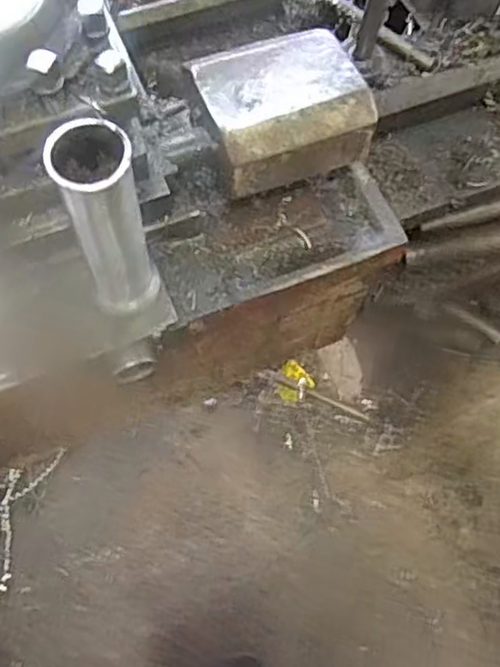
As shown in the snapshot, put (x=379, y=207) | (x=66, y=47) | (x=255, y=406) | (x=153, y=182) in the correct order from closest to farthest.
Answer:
1. (x=66, y=47)
2. (x=153, y=182)
3. (x=379, y=207)
4. (x=255, y=406)

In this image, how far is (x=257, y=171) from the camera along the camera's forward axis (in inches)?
21.16

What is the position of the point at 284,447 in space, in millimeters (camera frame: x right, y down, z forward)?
(72, 240, 1411)

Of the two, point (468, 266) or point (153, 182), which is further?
point (468, 266)

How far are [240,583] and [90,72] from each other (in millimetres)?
1119

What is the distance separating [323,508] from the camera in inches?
54.44

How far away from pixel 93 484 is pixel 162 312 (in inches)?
35.85

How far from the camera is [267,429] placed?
1.42 metres

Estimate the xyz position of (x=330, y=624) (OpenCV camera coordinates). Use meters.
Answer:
(0.155, 0.560, 1.312)

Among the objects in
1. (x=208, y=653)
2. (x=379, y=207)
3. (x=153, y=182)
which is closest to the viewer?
(x=153, y=182)

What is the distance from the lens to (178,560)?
1.33m

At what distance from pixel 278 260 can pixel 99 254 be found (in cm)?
18.6

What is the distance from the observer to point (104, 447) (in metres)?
1.38

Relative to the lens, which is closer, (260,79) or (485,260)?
(260,79)

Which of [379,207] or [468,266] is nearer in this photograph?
[379,207]

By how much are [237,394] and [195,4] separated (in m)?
0.85

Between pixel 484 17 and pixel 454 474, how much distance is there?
38.31 inches

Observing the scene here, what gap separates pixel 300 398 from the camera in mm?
1432

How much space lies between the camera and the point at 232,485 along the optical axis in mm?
1387

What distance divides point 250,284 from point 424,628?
3.303 ft

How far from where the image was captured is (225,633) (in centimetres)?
129.4

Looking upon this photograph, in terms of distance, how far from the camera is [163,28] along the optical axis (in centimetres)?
77.0

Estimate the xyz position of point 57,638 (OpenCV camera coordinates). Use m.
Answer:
(-0.364, 0.571, 1.260)
